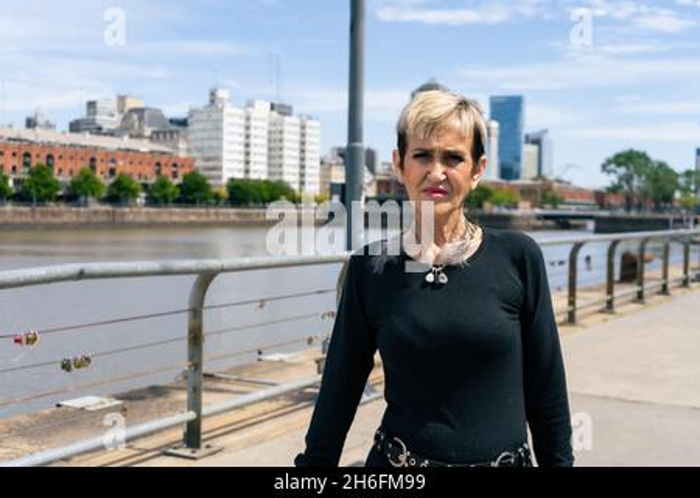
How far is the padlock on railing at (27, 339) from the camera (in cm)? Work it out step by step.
Opposite edges: (13, 341), (38, 337)
True size ~ 10.6 cm
Size in pixels = sqrt((38 - 13)**2 + (341 - 337)**2) = 25 px
Focal length ~ 860 px
Depth = focal length * true size / size in pixels = 860 * 10.6 / 25 = 364.6 cm
